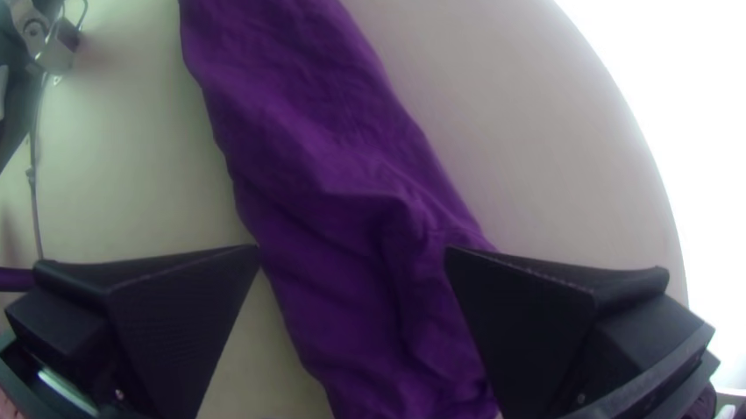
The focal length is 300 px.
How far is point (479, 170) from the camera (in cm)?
23.4
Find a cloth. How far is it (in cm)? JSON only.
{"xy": [354, 214], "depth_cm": 18.9}
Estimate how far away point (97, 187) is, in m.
0.235
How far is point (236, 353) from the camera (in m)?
0.202
